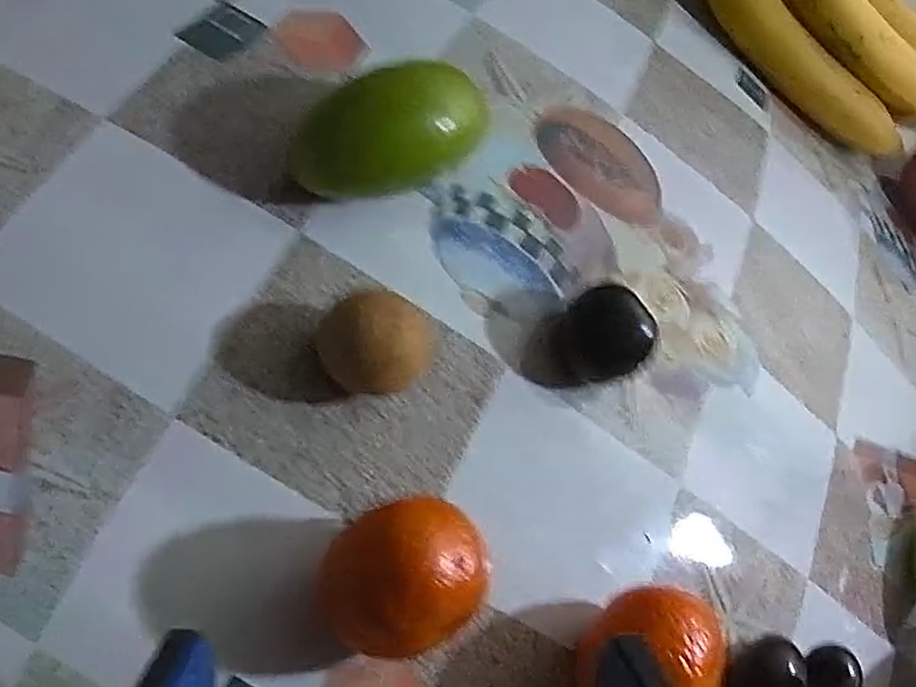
1. Hey, can you tell me if the orange at pixel (402, 576) is wider than 90 mm? Return JSON.
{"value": false}
2. If the brown fruit at pixel (371, 342) were slid to the green mango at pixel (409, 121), which way would it move in the image, down or up? Return JSON.
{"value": "up"}
3. Is the brown fruit at pixel (371, 342) narrow enough for a 40 mm grip? Return JSON.
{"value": true}
4. To get to the brown fruit at pixel (371, 342), what vertical direction in the photo does the orange at pixel (402, 576) need to move in? Return JSON.
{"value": "up"}
